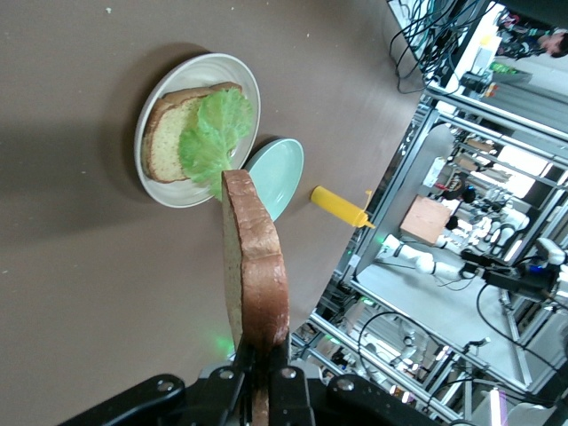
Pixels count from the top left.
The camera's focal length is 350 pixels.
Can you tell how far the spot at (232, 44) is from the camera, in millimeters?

426 mm

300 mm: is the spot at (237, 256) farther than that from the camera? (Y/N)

N

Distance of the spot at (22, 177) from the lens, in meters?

0.300 m

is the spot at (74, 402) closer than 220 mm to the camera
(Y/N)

N

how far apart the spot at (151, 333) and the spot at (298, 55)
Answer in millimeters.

532 mm

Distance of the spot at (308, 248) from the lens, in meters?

1.153 m

